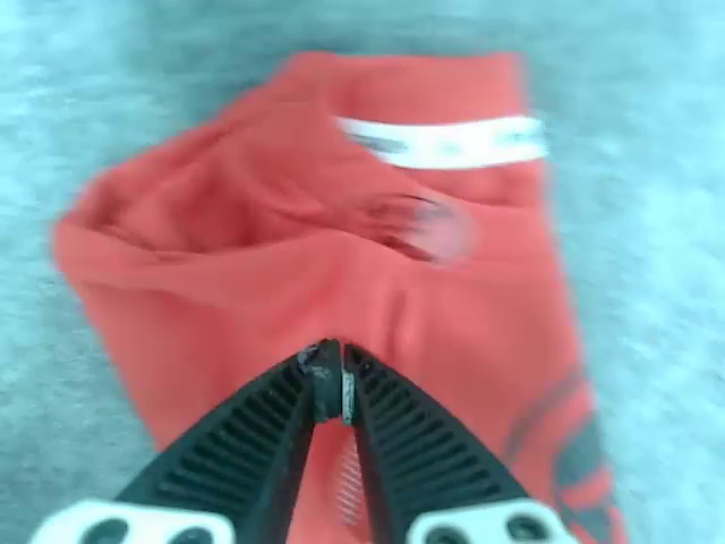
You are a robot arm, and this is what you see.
**Give me the depth of the point at column 206, row 493. (Unit: cm)**
I'd say 8.2 cm.

**Give me the depth of the point at column 83, row 475. (Unit: cm)**
I'd say 15.2 cm.

**Give me the depth of the point at column 596, row 341. (Unit: cm)**
I'd say 16.7 cm.

**Give me the depth of the point at column 700, row 479. (Unit: cm)**
I'd say 18.7 cm.

**Give me the depth of the point at column 684, row 261. (Unit: cm)**
I'd say 16.6 cm.

